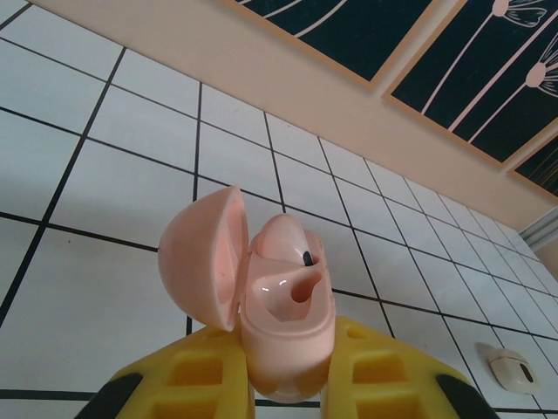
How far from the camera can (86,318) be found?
0.642 ft

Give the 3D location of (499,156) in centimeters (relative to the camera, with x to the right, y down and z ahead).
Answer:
(42.1, -10.4, 64.9)

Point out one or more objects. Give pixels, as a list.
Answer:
- pink charging case [283,315]

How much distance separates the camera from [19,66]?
305mm

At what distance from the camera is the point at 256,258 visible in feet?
0.287

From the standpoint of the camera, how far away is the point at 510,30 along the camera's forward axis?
48.0 cm

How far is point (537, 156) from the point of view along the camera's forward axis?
663 mm

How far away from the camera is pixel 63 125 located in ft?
0.937

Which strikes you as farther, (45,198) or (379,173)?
(379,173)

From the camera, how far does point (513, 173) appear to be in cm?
68.5

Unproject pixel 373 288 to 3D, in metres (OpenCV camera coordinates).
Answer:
(0.101, 0.081, 0.361)

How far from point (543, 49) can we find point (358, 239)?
1.362 ft

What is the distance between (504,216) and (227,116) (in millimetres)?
687

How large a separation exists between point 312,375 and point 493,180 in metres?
0.764

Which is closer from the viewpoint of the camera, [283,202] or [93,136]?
[93,136]

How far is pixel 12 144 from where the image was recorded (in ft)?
0.811

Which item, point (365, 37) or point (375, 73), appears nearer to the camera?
point (365, 37)
